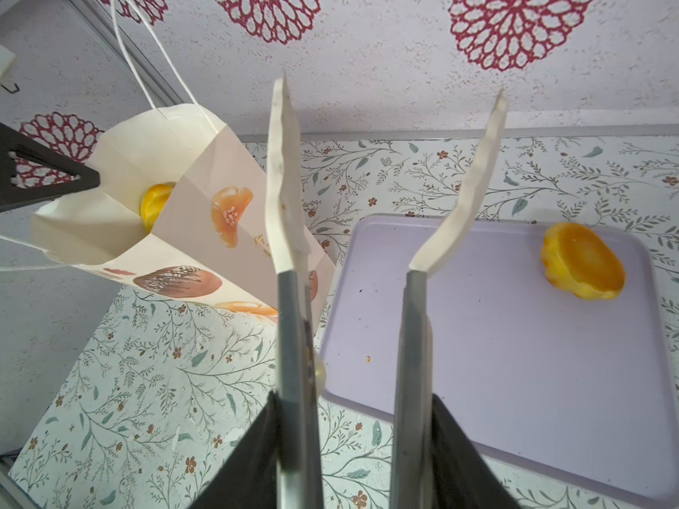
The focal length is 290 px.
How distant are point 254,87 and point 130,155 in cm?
35.9

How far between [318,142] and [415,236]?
1.038ft

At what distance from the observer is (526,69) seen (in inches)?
16.26

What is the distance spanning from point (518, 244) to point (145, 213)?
1.581 feet

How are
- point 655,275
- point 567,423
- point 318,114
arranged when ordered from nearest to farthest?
point 567,423
point 655,275
point 318,114

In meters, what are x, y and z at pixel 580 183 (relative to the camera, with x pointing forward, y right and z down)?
(0.386, 0.346, -0.096)

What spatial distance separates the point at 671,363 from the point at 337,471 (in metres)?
0.378

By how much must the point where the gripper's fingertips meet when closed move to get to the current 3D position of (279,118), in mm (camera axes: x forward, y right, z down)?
(37, -32, -107)

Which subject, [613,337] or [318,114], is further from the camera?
[318,114]

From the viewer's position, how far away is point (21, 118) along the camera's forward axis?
52.6 cm

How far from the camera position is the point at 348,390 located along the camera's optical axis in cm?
37.8

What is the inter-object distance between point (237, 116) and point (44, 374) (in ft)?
2.105

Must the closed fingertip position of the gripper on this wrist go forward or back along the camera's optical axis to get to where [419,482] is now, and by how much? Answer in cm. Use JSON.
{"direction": "back", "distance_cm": 2.3}

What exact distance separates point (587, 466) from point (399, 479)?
33.0cm

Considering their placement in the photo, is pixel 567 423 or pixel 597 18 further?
pixel 597 18

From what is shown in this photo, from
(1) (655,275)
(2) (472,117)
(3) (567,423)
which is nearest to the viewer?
(3) (567,423)

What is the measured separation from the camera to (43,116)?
55.0 centimetres

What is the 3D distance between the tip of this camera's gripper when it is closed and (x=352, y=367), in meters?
0.308

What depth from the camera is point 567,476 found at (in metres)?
0.270

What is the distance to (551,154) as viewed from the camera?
420 mm

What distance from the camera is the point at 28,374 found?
23.01 inches

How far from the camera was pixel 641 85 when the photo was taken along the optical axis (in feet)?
1.237

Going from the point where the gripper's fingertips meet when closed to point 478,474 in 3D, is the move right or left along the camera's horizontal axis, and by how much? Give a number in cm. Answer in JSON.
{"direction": "right", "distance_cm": 2.6}

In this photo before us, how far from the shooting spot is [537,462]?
28.2 cm

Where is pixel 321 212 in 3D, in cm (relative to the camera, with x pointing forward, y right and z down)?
(53.0, -3.0, -7.3)

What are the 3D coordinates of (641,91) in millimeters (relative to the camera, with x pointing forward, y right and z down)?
(384, 440, -223)

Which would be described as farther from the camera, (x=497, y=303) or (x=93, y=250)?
(x=497, y=303)
